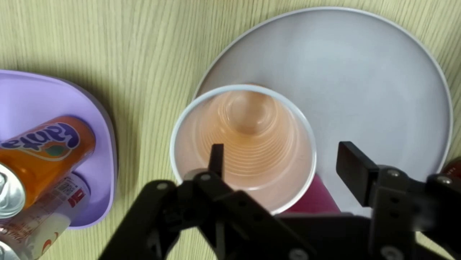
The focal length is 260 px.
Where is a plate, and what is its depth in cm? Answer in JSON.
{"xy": [333, 56], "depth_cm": 25.6}
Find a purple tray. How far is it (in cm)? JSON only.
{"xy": [40, 98], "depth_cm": 28.9}
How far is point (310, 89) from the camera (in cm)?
26.9
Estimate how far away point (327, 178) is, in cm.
30.0
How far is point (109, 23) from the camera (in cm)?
26.4
